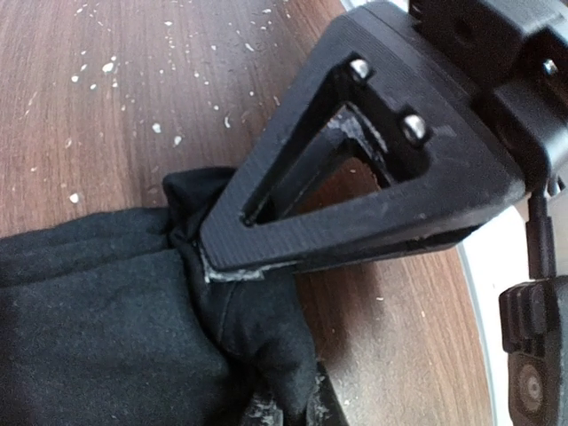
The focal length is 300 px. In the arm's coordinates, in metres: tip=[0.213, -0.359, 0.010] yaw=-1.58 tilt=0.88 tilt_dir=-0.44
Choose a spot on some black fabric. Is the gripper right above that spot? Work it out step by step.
Black fabric: at (90, 311)
Going straight down, the gripper lands at: (283, 373)
Offset right in the picture ≈ -0.067 m
Offset up in the picture ≈ 0.017 m
Picture right, in the arm's axes = (cos(yaw), sin(yaw)) = (cos(-1.58), sin(-1.58)) = (-0.009, -1.000)
Picture up, in the arm's axes = (-sin(yaw), cos(yaw)) = (1.000, -0.009)
Move = offset right * picture right + offset up * picture up = -0.067 * (-0.009, -1.000) + 0.017 * (1.000, -0.009) = (0.018, 0.067) m
New position = tip + move = (0.213, -0.359) + (0.018, 0.067) = (0.231, -0.292) m
Distance to move = sqrt(0.018^2 + 0.067^2) = 0.069 m
Lined up (within 0.02 m)? 0.069 >= 0.02, so no
